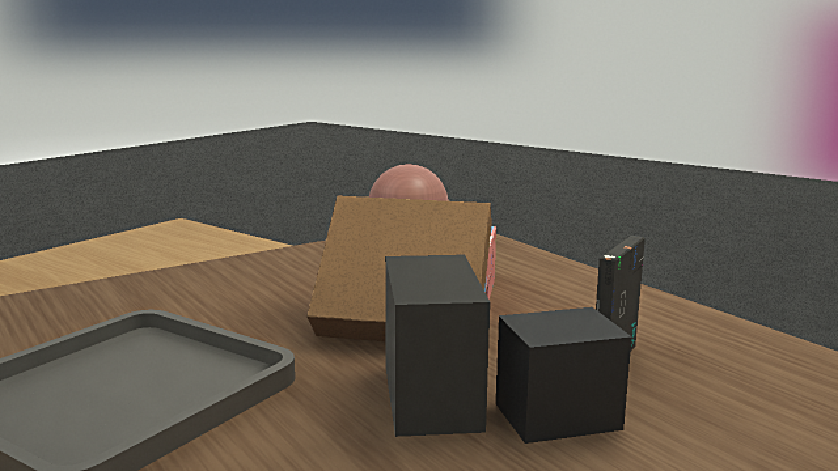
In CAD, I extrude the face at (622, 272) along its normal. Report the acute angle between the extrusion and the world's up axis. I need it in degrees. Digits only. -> 90
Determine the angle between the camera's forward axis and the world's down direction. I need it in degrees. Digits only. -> 74
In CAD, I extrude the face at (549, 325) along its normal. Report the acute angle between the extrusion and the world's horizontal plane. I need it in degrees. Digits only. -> 90
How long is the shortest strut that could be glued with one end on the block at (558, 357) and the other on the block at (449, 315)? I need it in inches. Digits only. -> 0.4
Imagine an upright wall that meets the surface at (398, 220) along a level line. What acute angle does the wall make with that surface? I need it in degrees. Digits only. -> 50
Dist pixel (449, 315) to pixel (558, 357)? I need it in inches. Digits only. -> 2.0
